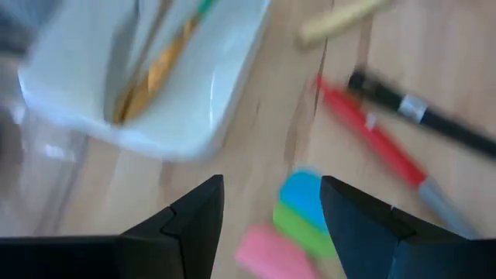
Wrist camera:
Prompt: how far ahead of the gripper tips is the red handle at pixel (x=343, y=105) along its axis
Response: Approx. 13.2 cm

Prompt: Determine the left-right offset of the red handle from the fingertips.
Response: Right by 7.6 cm

